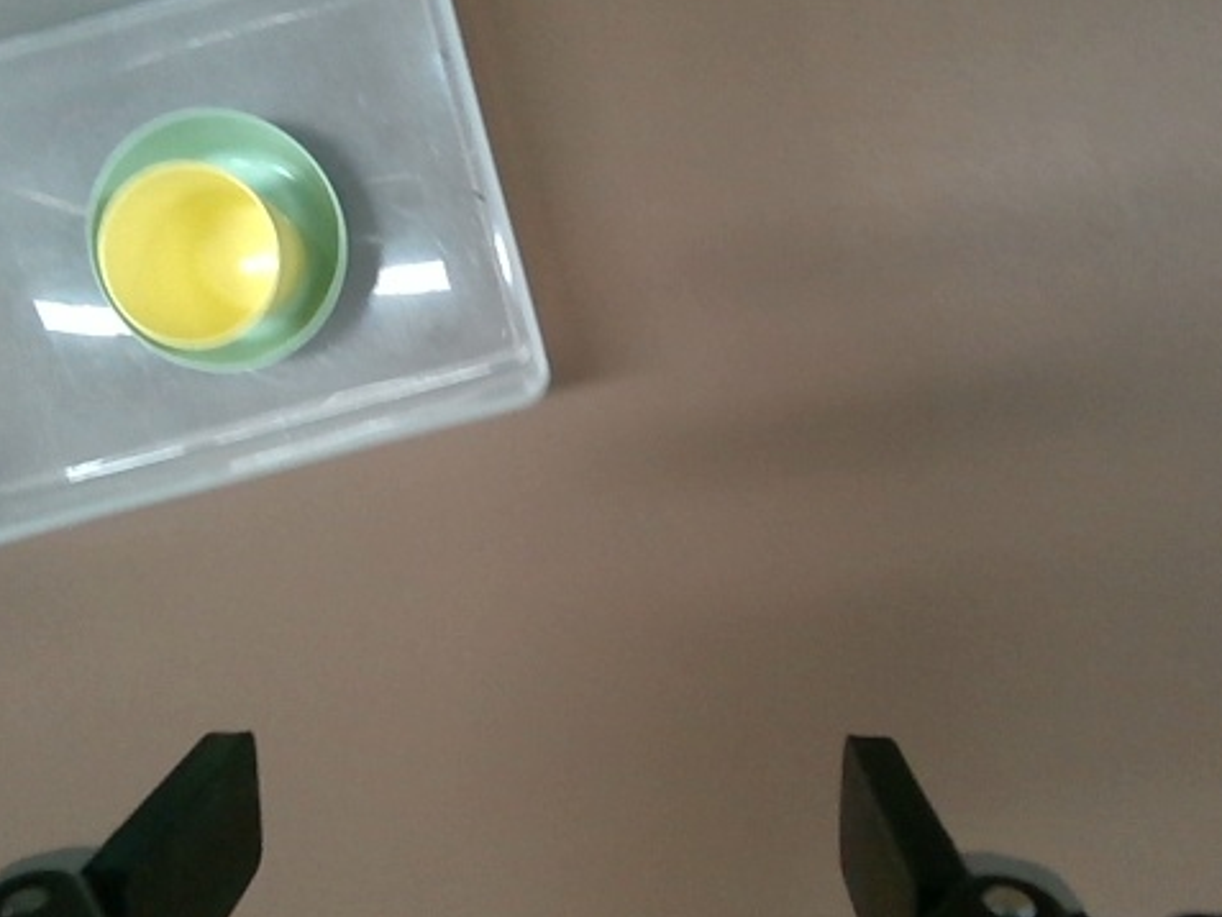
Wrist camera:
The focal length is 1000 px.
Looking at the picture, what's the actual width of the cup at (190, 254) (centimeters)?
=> Approximately 10.8cm
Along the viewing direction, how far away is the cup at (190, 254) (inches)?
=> Approximately 17.5in
